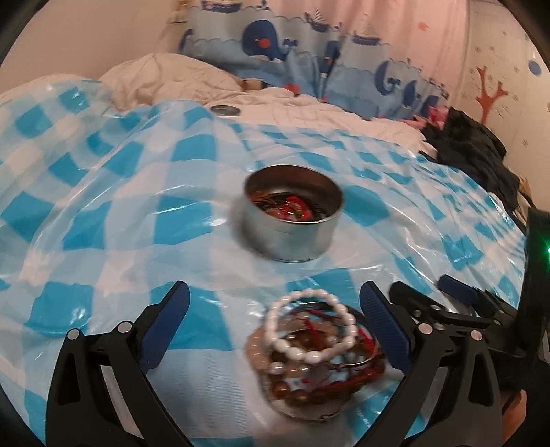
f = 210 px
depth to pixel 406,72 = 32.2in
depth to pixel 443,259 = 7.7in
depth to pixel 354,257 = 7.7in
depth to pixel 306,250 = 7.3in
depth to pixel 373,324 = 3.5in
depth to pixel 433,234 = 8.3in
